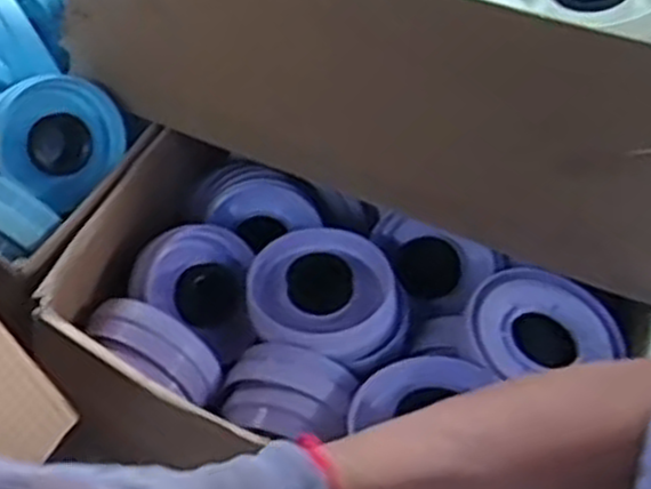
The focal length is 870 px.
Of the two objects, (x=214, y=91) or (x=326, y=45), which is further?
(x=214, y=91)

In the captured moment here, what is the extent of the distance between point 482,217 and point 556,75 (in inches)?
6.96

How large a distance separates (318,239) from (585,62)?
308mm

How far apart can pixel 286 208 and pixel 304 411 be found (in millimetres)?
280

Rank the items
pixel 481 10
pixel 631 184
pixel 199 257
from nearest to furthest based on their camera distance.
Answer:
pixel 481 10
pixel 631 184
pixel 199 257

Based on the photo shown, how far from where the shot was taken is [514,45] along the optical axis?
25.39 inches

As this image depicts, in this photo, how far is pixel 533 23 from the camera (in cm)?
62.0

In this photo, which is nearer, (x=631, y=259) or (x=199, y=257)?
(x=631, y=259)

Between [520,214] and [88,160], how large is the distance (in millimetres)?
401

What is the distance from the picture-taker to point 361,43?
692 millimetres

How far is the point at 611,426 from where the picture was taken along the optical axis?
1.385 feet

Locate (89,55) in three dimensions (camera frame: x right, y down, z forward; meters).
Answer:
(-0.228, -0.182, 0.806)

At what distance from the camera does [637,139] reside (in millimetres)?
672

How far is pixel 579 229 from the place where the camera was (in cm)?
77.1

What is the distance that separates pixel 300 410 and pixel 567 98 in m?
0.32

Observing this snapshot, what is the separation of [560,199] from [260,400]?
29.2 centimetres

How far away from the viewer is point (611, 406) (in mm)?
431

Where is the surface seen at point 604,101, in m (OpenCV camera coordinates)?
(0.204, -0.108, 0.661)

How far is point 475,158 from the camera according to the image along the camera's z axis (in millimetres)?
753

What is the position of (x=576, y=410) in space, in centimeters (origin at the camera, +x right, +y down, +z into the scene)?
(11.3, 7.4, 42.7)

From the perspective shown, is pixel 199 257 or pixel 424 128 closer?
pixel 424 128

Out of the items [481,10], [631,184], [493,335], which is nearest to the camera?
[481,10]

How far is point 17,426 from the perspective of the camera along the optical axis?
54.3 centimetres
